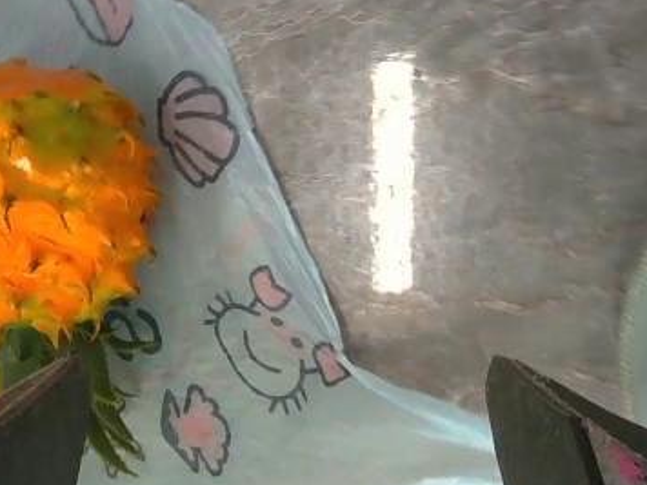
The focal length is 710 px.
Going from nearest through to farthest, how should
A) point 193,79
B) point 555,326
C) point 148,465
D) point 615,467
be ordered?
point 615,467 < point 555,326 < point 193,79 < point 148,465

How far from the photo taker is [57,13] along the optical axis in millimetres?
325

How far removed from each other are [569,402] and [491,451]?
195mm

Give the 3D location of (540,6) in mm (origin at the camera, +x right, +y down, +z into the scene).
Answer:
(73, -80, 246)

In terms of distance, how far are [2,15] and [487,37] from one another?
23.0 cm

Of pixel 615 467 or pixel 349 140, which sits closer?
pixel 615 467

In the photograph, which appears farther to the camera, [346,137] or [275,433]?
[275,433]

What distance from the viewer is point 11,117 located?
0.244 meters

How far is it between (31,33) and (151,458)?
225 millimetres

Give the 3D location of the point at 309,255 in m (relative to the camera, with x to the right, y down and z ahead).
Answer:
(-0.006, 0.006, 0.307)

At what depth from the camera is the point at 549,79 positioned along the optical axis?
0.251 m

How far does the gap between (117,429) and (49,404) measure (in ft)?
0.785

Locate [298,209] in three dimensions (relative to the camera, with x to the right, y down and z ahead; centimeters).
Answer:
(-1.1, -1.4, 30.4)

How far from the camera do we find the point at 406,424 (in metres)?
0.310

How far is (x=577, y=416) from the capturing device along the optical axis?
107 millimetres

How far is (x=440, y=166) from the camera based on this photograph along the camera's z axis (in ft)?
0.898

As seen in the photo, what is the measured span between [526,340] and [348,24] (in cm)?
14.0

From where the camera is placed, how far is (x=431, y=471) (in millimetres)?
310

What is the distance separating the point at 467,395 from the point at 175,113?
17.3 cm

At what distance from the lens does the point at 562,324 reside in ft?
0.888

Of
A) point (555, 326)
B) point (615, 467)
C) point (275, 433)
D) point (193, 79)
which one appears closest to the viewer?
point (615, 467)

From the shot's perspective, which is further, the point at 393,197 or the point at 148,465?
the point at 148,465

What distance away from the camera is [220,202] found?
31.6cm
